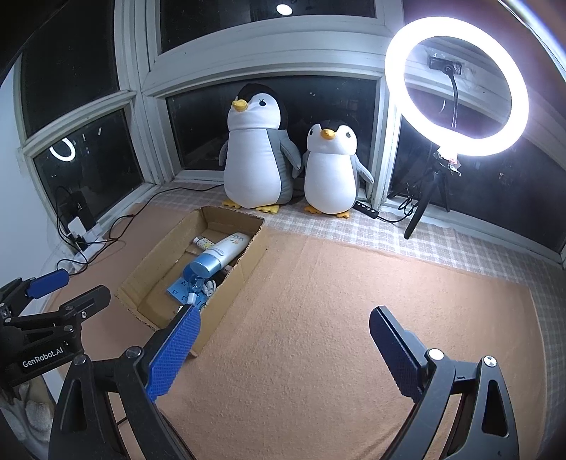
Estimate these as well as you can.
Operator: Depth estimate for point (376, 324), please. No need to be exact.
Robot: 0.10 m
Operator: From the camera, how far is point (302, 414)? No need to be exact.
Robot: 0.21 m
Operator: How do point (184, 153) and point (281, 171) compare, which is closer to the camera?
Robot: Point (281, 171)
Operator: camera to point (184, 288) longer than camera to point (298, 98)? Return a boolean.
Robot: False
